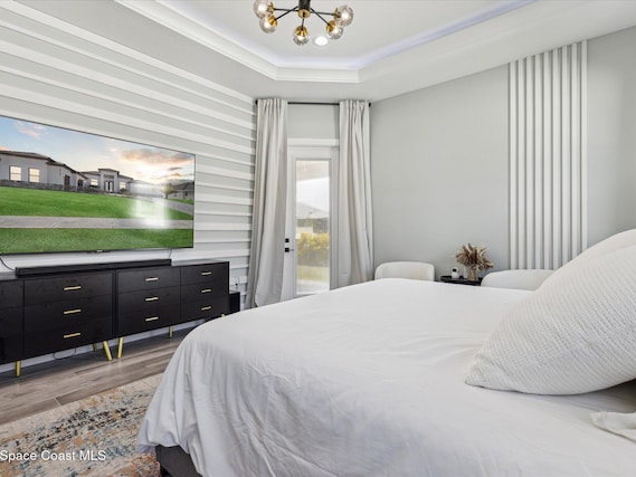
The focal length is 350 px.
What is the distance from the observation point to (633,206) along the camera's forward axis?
9.66 feet

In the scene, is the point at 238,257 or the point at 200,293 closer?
the point at 200,293

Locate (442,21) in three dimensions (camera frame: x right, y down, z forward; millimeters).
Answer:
(1127, -1977, 3216)

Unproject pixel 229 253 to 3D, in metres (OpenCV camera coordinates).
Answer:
(-1.06, 0.17, 4.16)

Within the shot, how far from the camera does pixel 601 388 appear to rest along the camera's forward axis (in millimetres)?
771

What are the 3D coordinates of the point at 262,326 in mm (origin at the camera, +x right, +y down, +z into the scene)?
(-208, 327, 1297)

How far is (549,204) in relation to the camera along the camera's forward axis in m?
3.28

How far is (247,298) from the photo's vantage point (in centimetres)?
433

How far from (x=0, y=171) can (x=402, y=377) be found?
116 inches

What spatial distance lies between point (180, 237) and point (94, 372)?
4.61ft

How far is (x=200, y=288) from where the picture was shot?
3.39 metres

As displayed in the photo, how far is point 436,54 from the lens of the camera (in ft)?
11.1

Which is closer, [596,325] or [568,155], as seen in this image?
[596,325]

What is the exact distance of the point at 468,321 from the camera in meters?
1.45

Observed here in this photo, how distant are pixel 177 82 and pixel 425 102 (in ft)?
8.99

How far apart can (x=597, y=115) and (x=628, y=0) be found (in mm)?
840

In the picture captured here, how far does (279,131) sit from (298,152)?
37 centimetres

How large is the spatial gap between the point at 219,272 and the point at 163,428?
7.92 feet

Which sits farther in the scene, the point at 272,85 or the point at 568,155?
the point at 272,85

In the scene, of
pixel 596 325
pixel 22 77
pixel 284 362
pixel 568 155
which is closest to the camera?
pixel 596 325

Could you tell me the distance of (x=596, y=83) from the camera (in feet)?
10.1

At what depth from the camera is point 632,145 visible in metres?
2.93

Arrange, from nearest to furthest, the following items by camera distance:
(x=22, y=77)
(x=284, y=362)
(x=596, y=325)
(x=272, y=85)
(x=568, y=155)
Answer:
(x=596, y=325) < (x=284, y=362) < (x=22, y=77) < (x=568, y=155) < (x=272, y=85)
